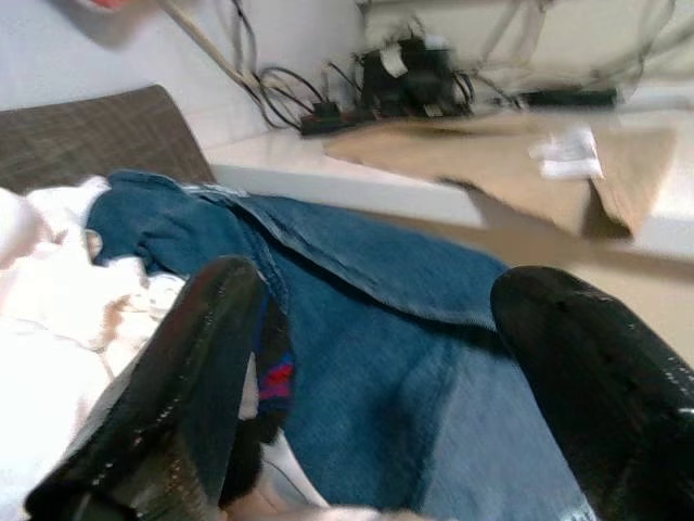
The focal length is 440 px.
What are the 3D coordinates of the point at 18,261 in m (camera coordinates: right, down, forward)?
(-0.180, 0.003, 0.239)

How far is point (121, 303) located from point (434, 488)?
17.9 cm

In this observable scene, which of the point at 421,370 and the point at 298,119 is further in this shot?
the point at 298,119

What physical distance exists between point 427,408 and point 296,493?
69 mm

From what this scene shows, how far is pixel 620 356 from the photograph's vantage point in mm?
65

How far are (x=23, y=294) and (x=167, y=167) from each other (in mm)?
275

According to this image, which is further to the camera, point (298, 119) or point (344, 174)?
point (298, 119)

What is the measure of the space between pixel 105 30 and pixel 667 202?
0.566 meters

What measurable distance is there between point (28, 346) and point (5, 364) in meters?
0.014

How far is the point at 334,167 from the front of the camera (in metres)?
0.434

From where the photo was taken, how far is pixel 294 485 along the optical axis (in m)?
0.191

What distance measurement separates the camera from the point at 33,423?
16.5 centimetres

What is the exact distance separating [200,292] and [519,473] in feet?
0.474

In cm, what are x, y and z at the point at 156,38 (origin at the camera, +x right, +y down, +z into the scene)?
(-23.8, -27.0, 54.5)

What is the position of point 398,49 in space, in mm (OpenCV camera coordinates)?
(78, -316, 672)

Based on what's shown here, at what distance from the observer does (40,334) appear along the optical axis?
0.201 meters

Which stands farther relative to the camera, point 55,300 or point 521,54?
point 521,54

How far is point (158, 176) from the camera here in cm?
33.5

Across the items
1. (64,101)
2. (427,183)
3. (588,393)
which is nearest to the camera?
(588,393)

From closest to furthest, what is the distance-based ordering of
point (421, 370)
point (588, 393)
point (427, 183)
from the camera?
1. point (588, 393)
2. point (421, 370)
3. point (427, 183)

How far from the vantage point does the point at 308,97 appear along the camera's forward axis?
77.1 cm

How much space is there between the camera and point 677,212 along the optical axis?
27.6 centimetres

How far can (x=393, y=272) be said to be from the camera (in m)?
0.219
